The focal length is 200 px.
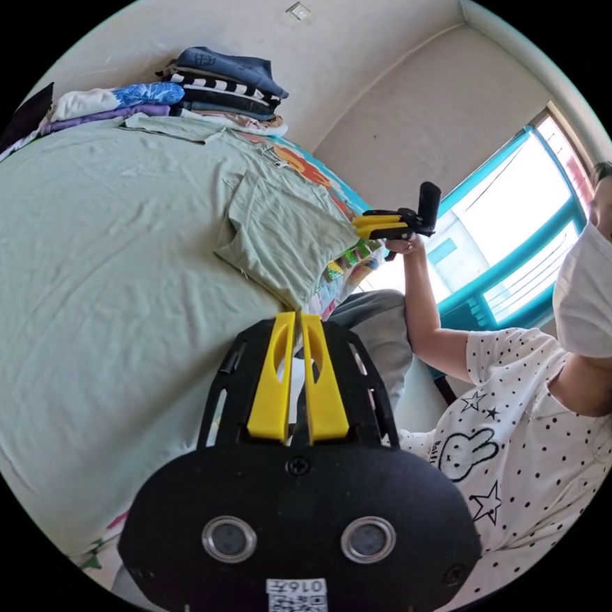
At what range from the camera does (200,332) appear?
157mm

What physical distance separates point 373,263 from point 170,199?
52.4 cm

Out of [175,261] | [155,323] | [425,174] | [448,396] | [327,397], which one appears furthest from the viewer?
[448,396]

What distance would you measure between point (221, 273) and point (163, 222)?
0.101 metres

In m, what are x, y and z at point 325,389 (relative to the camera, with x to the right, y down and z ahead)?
(0.008, 0.033, 0.074)

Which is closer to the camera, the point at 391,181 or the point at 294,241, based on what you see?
the point at 294,241

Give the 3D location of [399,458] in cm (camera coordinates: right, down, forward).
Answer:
(2.8, 4.6, 4.4)

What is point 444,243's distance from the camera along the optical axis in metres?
1.753

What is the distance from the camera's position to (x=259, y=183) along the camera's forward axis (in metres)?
0.350

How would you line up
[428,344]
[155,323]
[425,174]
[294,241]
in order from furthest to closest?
[425,174]
[428,344]
[294,241]
[155,323]

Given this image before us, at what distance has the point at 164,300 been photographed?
0.143m

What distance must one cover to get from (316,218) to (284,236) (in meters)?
0.139

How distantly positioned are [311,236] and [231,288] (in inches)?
7.77

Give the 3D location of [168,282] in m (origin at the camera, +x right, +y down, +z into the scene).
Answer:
(-0.124, -0.022, 0.152)

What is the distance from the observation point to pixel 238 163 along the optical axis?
36.4cm

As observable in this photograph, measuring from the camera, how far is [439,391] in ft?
7.138

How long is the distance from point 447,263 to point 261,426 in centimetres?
244.1

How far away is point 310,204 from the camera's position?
0.409m

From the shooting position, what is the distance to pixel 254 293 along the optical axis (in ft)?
0.680

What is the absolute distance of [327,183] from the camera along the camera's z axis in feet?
2.157

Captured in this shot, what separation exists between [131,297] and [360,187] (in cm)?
191.0

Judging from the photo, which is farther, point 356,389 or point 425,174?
point 425,174

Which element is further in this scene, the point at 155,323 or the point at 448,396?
the point at 448,396
